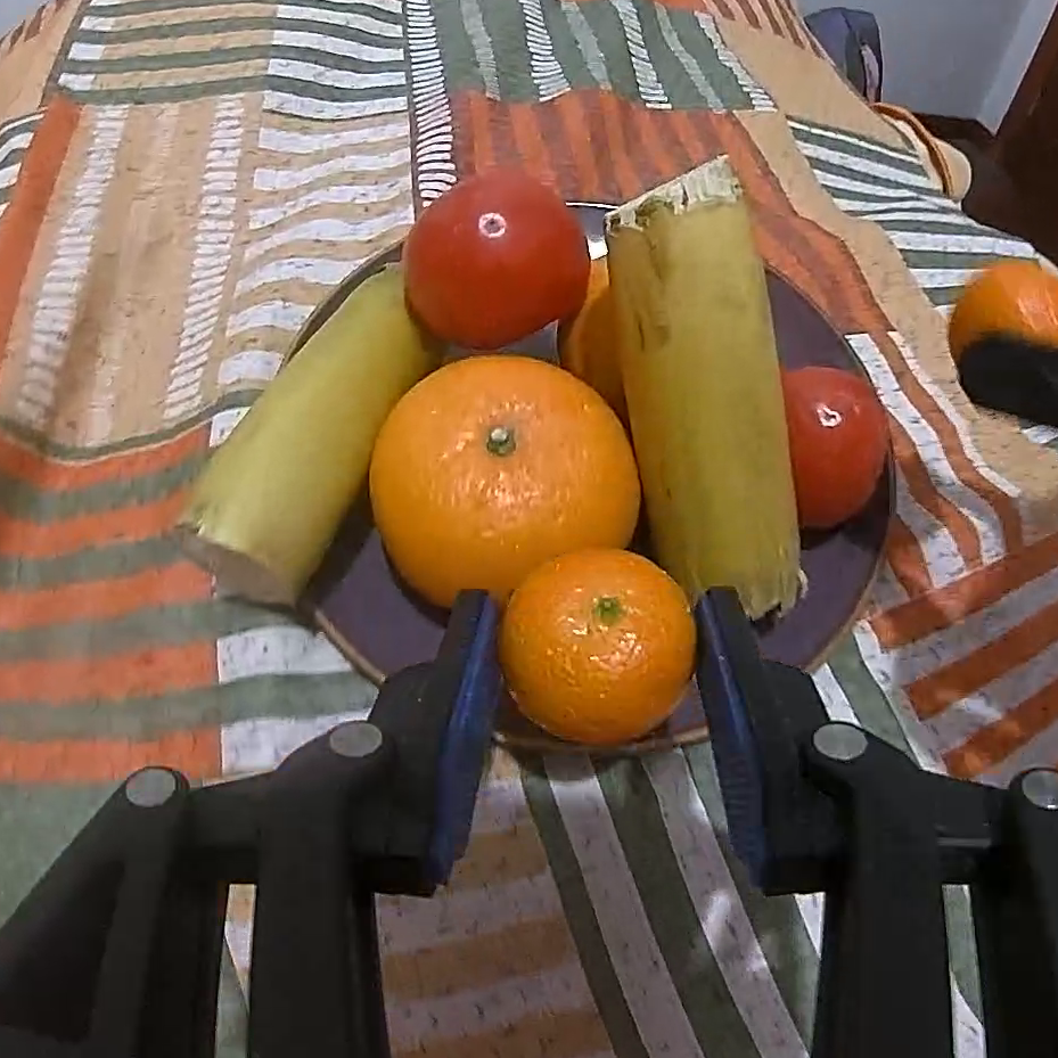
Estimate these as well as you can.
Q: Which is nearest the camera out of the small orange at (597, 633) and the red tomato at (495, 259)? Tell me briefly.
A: Should be the small orange.
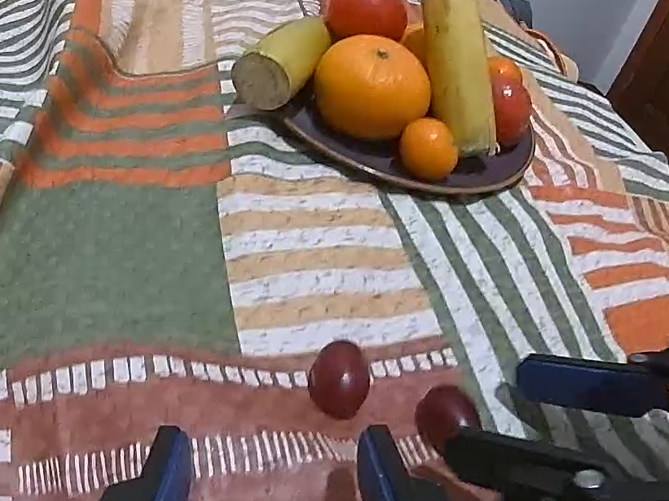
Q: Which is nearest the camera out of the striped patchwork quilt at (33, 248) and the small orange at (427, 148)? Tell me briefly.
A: Should be the striped patchwork quilt.
